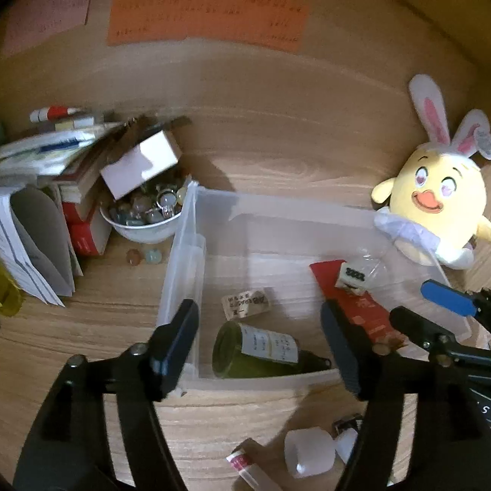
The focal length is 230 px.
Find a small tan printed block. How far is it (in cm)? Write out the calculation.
Position in the image: (247, 308)
Endpoints: (223, 310), (267, 299)
Span in pixels = sqrt((267 - 223)^2 + (310 - 299)^2) = 45 px
Real span ≈ 4.1 cm
Depth = focal length * real span / span in pixels = 230 * 4.1 / 45 = 21.0 cm
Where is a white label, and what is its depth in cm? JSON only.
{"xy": [257, 351], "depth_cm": 13.9}
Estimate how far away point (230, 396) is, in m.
0.153
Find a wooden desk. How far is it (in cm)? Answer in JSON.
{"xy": [245, 419], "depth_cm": 14.1}
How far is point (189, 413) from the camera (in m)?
0.136
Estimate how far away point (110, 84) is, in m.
0.167
